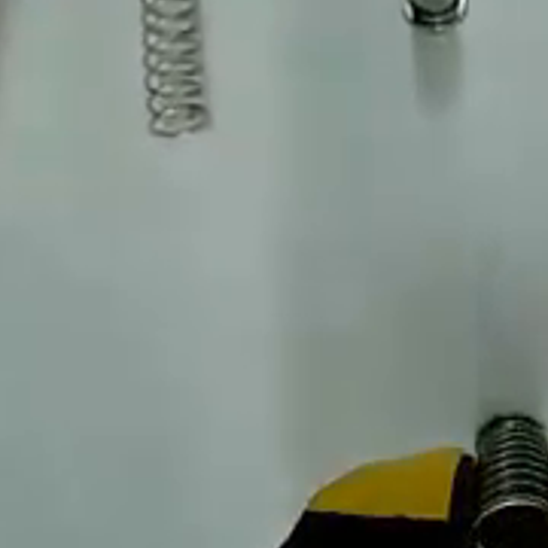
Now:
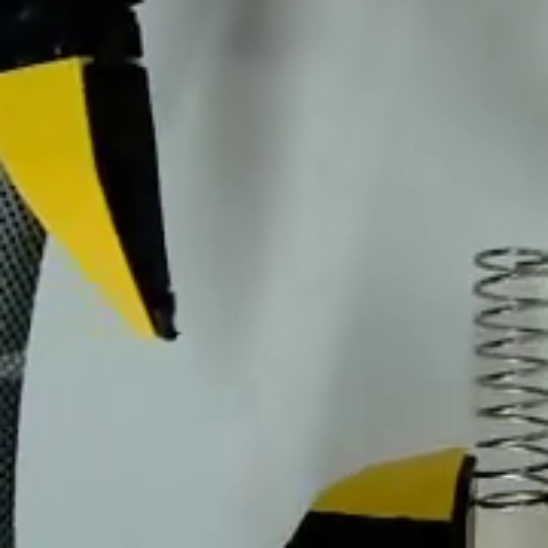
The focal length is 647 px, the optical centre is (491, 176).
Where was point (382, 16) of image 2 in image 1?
out of view
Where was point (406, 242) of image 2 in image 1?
[76, 12]
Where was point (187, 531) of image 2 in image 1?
out of view
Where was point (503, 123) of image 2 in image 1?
out of view
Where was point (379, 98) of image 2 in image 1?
out of view
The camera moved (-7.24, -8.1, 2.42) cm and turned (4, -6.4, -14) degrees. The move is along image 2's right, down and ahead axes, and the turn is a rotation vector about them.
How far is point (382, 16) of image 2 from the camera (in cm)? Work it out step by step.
Same point in image 1: out of view, so can't triangulate
Depth ≈ 17.3 cm
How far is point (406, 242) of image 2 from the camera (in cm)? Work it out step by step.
Same point in image 1: (76, 12)
Lens distortion: too large to triangulate
Depth ≈ 15.5 cm
